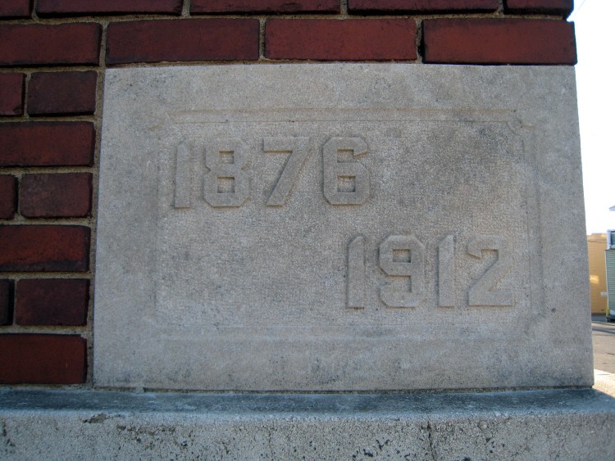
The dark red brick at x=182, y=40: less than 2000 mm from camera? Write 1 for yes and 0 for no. 1
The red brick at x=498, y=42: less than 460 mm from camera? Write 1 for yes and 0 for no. 0
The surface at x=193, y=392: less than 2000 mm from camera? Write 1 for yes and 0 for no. 1
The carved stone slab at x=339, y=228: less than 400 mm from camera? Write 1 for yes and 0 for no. 0
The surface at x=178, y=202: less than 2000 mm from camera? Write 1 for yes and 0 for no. 1
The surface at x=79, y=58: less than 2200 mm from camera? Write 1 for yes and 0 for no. 1
